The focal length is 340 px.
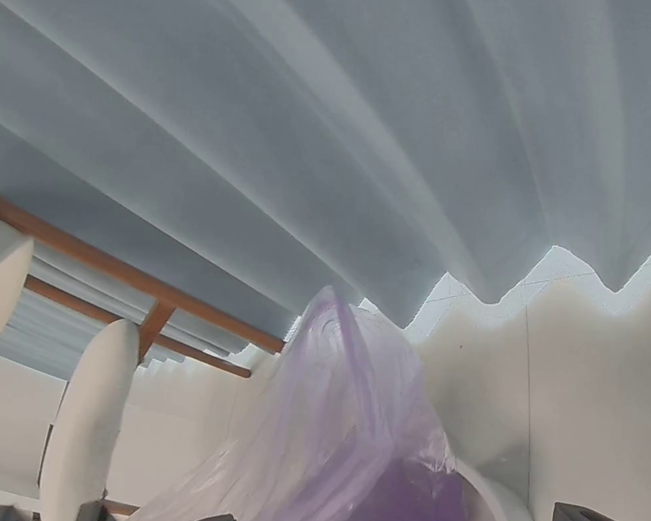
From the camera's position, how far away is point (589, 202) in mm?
346

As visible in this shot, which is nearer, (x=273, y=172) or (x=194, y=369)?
(x=273, y=172)

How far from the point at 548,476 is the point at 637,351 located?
0.756ft

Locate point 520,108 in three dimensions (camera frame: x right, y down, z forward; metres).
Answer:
(0.209, -0.185, 0.347)

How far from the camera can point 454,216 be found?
15.81 inches

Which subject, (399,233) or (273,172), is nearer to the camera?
(273,172)

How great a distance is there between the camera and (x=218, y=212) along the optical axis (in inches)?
22.41

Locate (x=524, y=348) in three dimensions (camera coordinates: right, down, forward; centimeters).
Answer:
(32.2, 13.1, 47.9)

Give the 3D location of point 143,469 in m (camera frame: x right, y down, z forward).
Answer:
(-0.773, 0.769, 1.153)

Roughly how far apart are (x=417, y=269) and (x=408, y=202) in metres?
0.181

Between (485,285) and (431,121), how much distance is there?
274 mm

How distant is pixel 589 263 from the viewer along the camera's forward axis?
1.417 feet

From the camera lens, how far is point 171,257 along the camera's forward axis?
2.248 feet

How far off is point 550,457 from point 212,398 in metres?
0.974

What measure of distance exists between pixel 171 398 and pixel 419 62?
135.8 cm

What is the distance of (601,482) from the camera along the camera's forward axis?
287 mm

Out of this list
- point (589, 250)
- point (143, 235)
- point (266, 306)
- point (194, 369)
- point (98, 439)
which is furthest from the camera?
point (194, 369)

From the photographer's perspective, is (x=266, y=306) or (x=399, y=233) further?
(x=266, y=306)

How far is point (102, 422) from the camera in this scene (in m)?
0.372

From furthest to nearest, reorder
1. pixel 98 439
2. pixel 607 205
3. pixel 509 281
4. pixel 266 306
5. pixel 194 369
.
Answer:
pixel 194 369
pixel 266 306
pixel 509 281
pixel 98 439
pixel 607 205

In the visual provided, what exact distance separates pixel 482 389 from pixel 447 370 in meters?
0.079

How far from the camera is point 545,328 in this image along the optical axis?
474 mm

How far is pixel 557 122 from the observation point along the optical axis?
309mm
